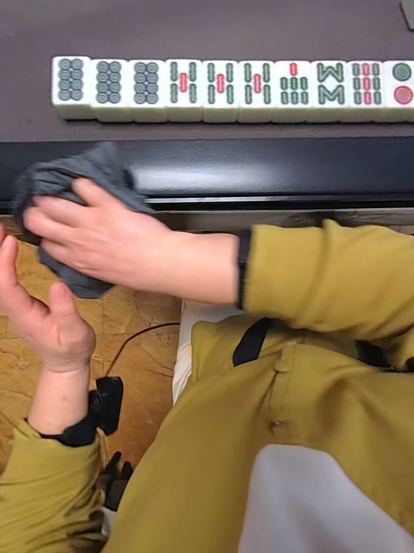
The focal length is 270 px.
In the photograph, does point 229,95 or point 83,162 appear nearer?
point 83,162

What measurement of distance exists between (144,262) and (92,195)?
70 mm

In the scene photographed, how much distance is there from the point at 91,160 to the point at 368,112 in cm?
26.6

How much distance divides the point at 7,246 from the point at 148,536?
0.240 m

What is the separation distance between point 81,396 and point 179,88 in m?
0.331

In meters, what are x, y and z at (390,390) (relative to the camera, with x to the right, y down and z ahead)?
(0.119, 0.074, 0.174)

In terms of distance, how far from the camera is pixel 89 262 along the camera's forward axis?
243 mm

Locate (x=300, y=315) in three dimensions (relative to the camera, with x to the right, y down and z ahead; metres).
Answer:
(0.073, 0.031, 0.210)

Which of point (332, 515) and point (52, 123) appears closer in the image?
point (332, 515)

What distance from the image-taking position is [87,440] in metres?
0.297

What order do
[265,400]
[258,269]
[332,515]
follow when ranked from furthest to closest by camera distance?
1. [258,269]
2. [265,400]
3. [332,515]

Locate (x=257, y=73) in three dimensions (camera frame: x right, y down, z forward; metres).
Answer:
(0.049, -0.195, 0.259)

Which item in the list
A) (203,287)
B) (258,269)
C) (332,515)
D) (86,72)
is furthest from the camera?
(86,72)

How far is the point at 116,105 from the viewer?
0.256 meters

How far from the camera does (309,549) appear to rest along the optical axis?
114mm

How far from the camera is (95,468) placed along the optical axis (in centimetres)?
30.7

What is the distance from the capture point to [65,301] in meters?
0.239

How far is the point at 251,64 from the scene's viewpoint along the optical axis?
260 mm

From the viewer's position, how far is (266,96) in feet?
0.844

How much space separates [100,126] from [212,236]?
0.175 metres

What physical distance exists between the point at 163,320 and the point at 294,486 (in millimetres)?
885

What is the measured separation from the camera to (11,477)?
0.868ft

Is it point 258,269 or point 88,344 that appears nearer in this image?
point 258,269
